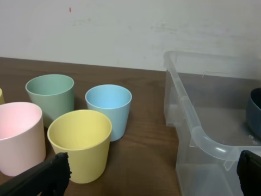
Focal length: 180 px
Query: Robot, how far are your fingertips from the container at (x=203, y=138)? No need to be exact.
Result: ~3 in
